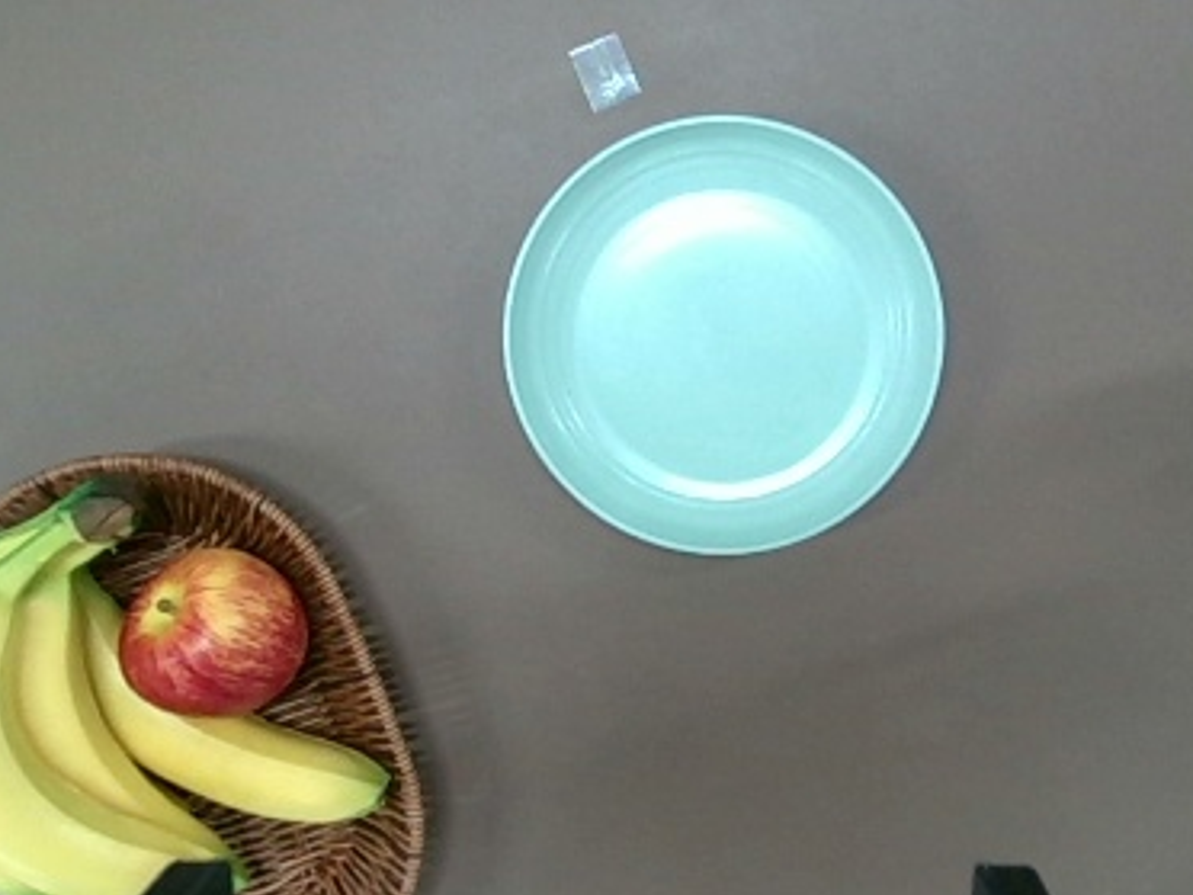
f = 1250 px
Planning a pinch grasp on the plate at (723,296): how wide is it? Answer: 19.7 cm, roughly.
